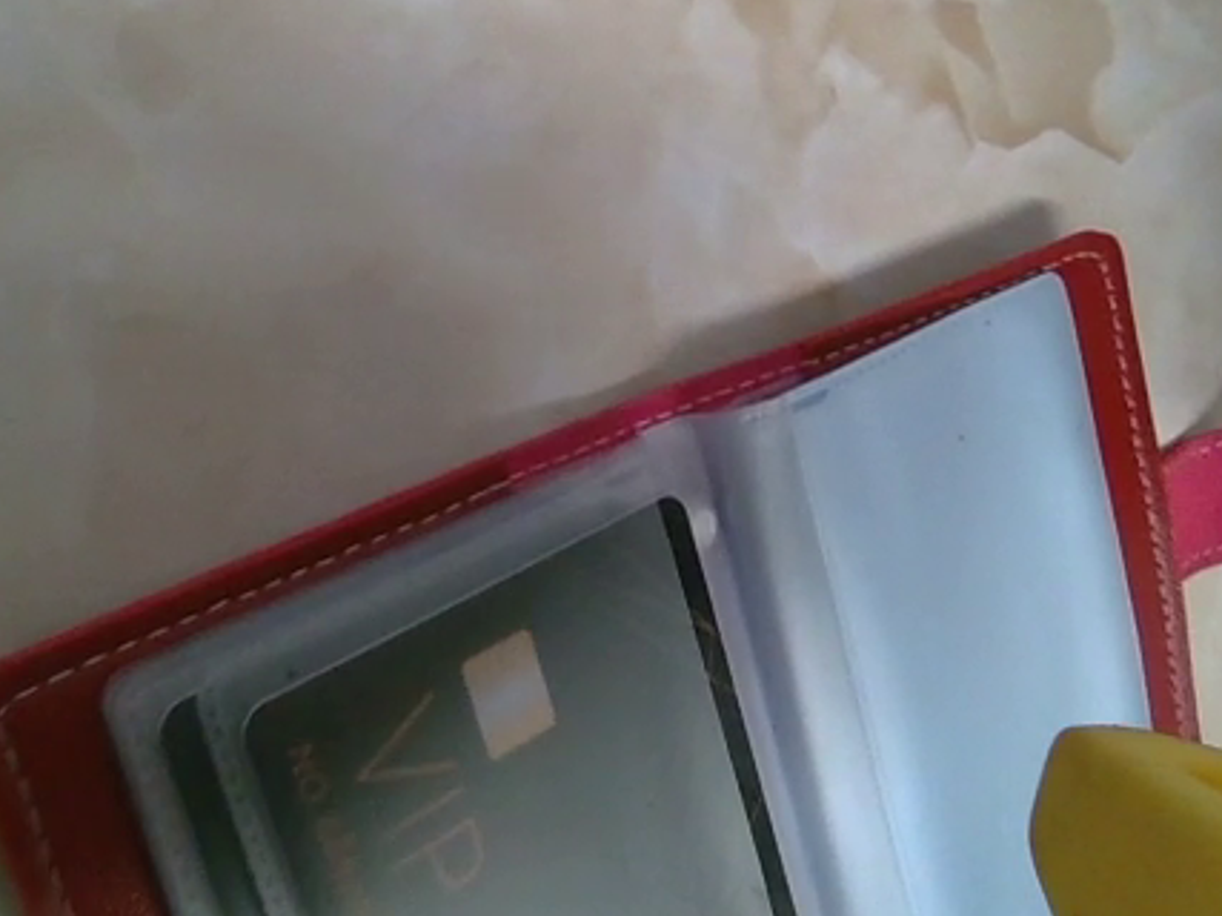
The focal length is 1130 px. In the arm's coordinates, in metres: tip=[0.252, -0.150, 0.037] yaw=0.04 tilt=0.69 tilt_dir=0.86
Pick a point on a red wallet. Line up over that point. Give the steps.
Red wallet: pixel (960, 433)
Going straight down, the gripper lands at: (395, 726)
Offset right in the image ≈ 0.081 m
Offset up in the image ≈ 0.027 m
Image right, in the arm's axes = (cos(yaw), sin(yaw)) = (cos(0.04), sin(0.04)) = (0.999, 0.040)
Image up, in the arm's axes = (-sin(yaw), cos(yaw)) = (-0.040, 0.999)
Move = offset right × image right + offset up × image up = 0.081 × (0.999, 0.040) + 0.027 × (-0.040, 0.999) = (0.080, 0.030) m
Target = tip + move = (0.252, -0.150) + (0.080, 0.030) = (0.332, -0.120) m
Length of the move = √(0.080² + 0.030²) = 0.085 m
Lined up before moving (within 0.02 m)? 0.085 ≥ 0.02, so no
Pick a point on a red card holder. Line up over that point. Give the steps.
Red card holder: pixel (32, 719)
Going straight down, the gripper lands at: (395, 726)
Offset right in the image ≈ -0.032 m
Offset up in the image ≈ 0.003 m
Image right, in the arm's axes = (cos(yaw), sin(yaw)) = (cos(0.04), sin(0.04)) = (0.999, 0.040)
Image up, in the arm's axes = (-sin(yaw), cos(yaw)) = (-0.040, 0.999)
Move = offset right × image right + offset up × image up = -0.032 × (0.999, 0.040) + 0.003 × (-0.040, 0.999) = (-0.032, 0.002) m
Target = tip + move = (0.252, -0.150) + (-0.032, 0.002) = (0.220, -0.148) m
Length of the move = √((-0.032)² + 0.002²) = 0.032 m
Lined up before moving (within 0.02 m)? 0.032 ≥ 0.02, so no
